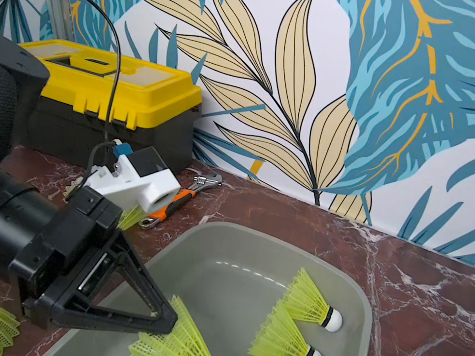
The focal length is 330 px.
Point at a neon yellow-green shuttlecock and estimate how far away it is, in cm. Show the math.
Location: (303, 301)
Edge pixels: (290, 284), (327, 329)
Size in pixels = √((327 − 290)² + (329 − 284)²) = 58 px
Actual size ≈ 7.1 cm
Distance = focal length × actual size / size in pixels = 330 × 7.1 / 58 = 40.4 cm
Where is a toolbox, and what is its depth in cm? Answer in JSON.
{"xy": [156, 104], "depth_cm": 52.5}
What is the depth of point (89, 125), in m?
0.56
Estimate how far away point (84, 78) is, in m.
0.53
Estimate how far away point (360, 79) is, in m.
0.55
